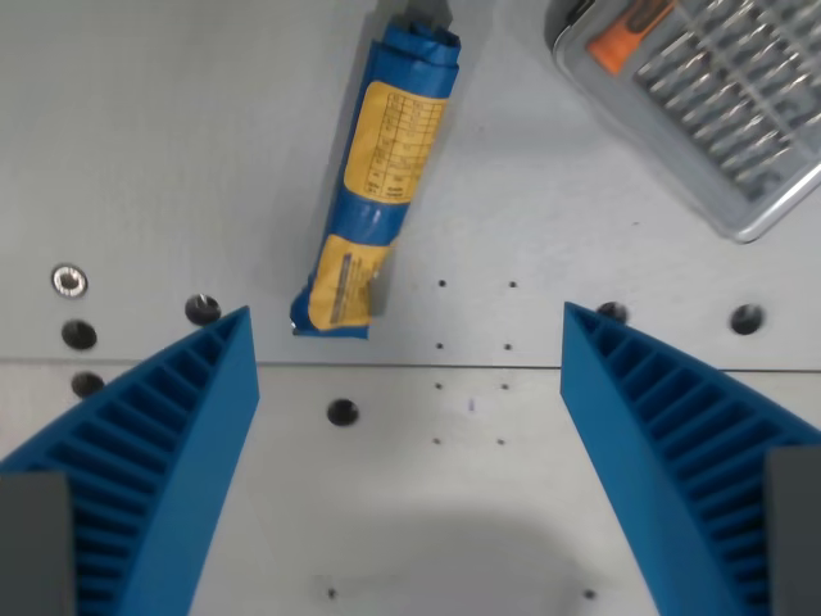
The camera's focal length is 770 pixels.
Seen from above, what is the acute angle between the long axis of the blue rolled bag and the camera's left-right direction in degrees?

72

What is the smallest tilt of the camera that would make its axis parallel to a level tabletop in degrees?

64

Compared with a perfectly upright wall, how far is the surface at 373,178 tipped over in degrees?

76

